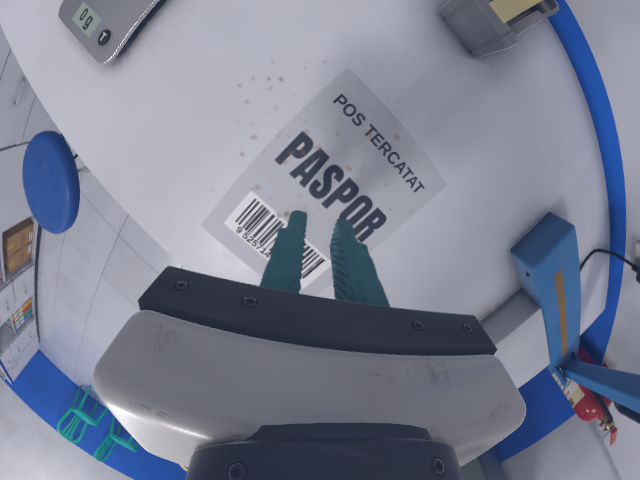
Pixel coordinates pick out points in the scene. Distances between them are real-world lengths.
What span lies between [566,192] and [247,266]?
40.4 cm

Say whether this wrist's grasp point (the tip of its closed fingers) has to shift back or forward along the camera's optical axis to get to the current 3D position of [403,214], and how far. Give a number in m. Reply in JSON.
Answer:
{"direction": "forward", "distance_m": 0.048}

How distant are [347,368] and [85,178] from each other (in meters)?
1.62

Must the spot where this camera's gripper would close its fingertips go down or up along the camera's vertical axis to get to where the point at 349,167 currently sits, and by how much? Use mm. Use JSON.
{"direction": "up", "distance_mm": 55}

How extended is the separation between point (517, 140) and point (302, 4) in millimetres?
244

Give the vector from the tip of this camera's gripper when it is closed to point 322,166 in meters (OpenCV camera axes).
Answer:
(0.003, -0.056, 0.029)

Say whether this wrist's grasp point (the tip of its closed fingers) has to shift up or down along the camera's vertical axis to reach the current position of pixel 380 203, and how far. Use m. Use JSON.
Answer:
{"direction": "up", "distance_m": 0.026}

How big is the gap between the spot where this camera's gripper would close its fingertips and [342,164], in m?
0.07

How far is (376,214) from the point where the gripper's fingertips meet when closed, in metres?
0.07

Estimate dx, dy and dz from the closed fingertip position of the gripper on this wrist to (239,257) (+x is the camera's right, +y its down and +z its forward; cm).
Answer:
(-8.1, 2.5, 6.6)

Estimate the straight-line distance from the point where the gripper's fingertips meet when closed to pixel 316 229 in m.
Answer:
0.05

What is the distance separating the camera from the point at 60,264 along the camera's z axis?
119.5cm

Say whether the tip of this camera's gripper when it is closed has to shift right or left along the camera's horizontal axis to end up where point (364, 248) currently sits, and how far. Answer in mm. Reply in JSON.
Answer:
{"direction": "right", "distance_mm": 26}

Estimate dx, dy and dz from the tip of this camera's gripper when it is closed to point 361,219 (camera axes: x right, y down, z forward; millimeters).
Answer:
(39, -12, 50)

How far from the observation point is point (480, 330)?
0.07 meters

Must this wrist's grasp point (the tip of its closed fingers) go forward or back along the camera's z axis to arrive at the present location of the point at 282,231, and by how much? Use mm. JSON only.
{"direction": "back", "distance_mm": 46}

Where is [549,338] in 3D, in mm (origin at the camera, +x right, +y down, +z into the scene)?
(355, 152, 263)

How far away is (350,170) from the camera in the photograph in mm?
216

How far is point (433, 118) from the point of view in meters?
0.20

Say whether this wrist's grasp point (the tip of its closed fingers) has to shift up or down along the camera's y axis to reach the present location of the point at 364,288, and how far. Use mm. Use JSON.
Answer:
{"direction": "down", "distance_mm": 27}
